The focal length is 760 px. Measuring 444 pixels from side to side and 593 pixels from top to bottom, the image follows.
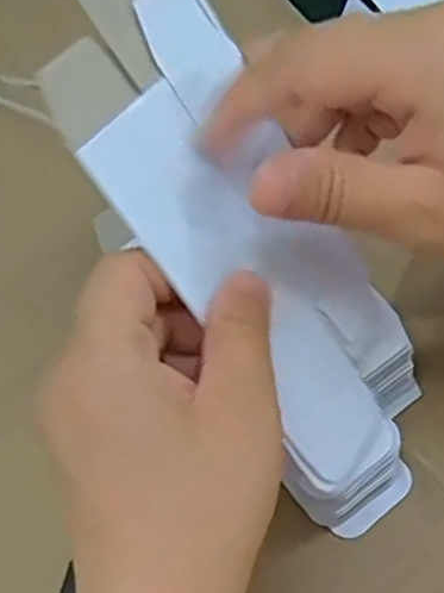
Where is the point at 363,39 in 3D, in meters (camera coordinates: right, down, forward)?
(0.036, -0.063, 0.199)

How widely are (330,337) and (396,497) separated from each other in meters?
0.08

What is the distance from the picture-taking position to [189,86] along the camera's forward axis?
0.24 m

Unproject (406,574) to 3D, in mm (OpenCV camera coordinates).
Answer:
(76, 114, 293)

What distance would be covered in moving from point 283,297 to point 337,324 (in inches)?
1.05

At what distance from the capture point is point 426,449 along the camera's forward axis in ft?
1.01

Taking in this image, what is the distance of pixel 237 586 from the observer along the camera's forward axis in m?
0.19

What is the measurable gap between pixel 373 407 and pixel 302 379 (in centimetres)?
3.8

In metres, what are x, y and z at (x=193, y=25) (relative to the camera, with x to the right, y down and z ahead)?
(-0.008, -0.080, 0.244)

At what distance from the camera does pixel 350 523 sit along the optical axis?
11.55 inches

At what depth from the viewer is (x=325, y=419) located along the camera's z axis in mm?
255

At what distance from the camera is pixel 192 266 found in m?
0.23

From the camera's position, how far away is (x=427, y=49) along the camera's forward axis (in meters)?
0.20

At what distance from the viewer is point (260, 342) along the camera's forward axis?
0.22m

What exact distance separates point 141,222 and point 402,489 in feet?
0.52

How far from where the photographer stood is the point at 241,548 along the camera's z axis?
0.20 metres

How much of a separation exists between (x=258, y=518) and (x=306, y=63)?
121mm
